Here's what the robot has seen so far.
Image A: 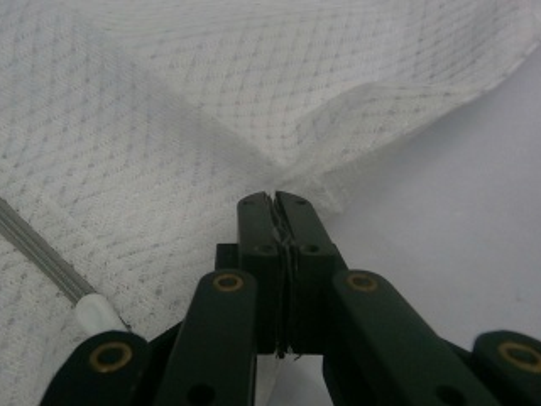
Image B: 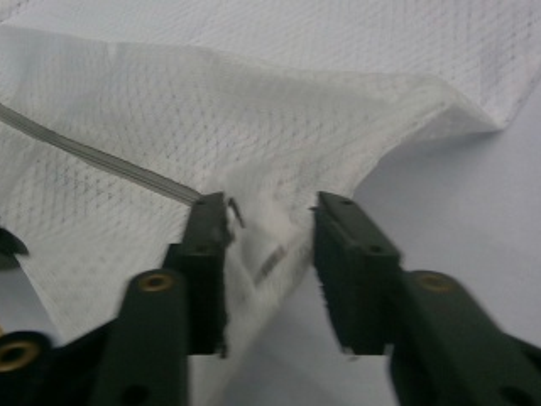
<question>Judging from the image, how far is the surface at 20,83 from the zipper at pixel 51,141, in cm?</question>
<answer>7.5 cm</answer>
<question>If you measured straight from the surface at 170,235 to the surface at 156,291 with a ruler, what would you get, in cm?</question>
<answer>12.8 cm</answer>
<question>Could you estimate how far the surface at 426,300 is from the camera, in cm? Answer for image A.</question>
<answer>13.5 cm</answer>
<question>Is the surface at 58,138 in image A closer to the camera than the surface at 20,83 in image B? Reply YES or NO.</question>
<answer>YES</answer>
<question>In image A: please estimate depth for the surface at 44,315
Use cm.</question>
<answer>11.0 cm</answer>
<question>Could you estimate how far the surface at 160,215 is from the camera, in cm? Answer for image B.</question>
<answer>20.0 cm</answer>
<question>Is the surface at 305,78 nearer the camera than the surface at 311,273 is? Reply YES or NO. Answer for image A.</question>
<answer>NO</answer>
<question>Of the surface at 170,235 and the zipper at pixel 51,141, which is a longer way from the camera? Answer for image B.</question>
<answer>the zipper at pixel 51,141</answer>
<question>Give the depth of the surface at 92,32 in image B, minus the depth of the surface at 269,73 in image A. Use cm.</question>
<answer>10.0 cm</answer>
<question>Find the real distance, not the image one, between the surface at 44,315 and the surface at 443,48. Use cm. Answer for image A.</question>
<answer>19.9 cm</answer>
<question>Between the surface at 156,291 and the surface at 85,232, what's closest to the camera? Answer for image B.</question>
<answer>the surface at 156,291</answer>
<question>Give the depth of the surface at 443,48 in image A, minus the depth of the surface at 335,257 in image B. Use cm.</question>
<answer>9.3 cm</answer>
